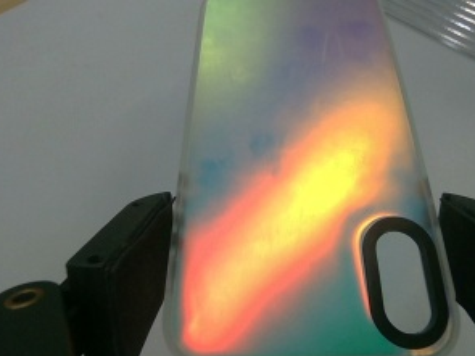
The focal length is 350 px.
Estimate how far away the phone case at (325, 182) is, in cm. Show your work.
Real span ~ 6.3 cm
Opposite edges: (181, 182), (425, 182)
Span in pixels = 425 - 181 = 244 px
Distance = focal length * real span / span in pixels = 350 * 6.3 / 244 = 9.0 cm
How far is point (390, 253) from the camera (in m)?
0.181
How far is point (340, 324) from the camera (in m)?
0.074
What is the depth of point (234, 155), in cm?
9.4
